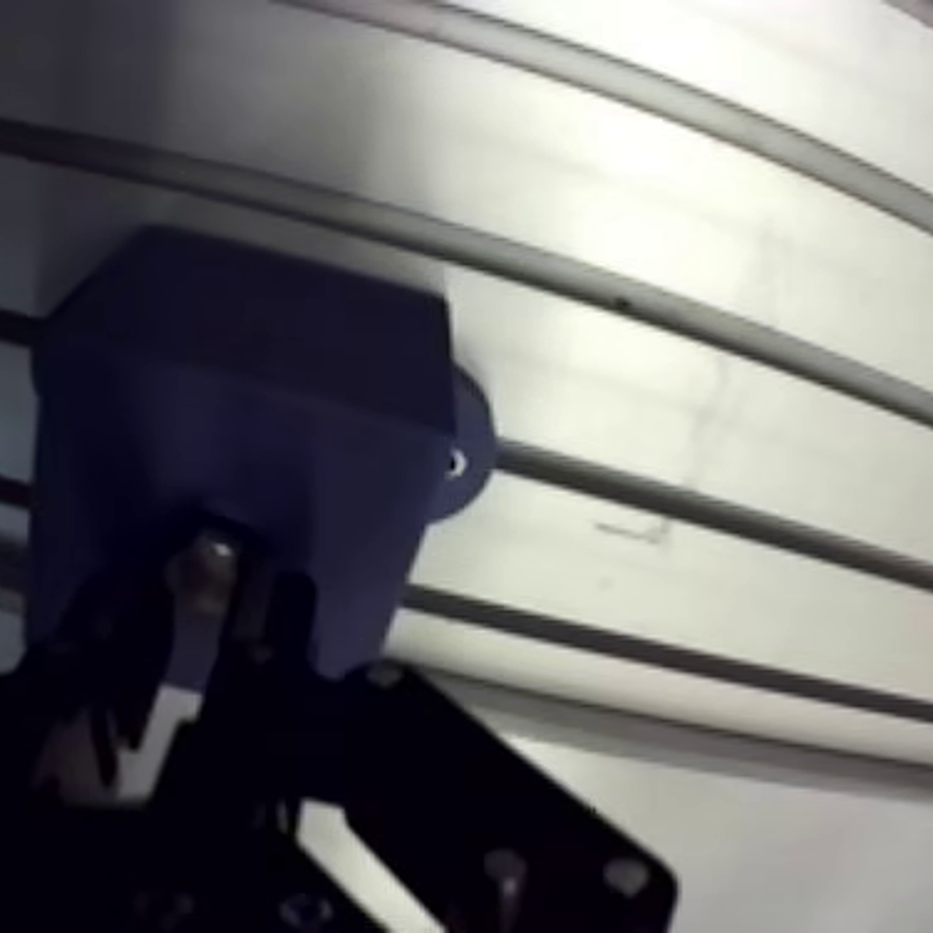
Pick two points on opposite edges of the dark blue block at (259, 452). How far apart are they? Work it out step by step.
Real span ≈ 7.3 cm
Endpoints: (39, 426), (443, 475)
Span in the image = √((443 - 39)² + (475 - 426)²) = 407 px
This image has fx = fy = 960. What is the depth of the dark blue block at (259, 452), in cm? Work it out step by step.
Distance from the camera = focal length × real span / span in the image = 960 × 7.3 / 407 = 17.2 cm
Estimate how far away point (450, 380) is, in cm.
18.0
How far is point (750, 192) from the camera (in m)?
0.21
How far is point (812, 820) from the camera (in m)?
0.30
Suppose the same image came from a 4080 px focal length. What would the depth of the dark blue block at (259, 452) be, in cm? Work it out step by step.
Distance from the camera = focal length × real span / span in the image = 4080 × 7.3 / 407 = 73.2 cm
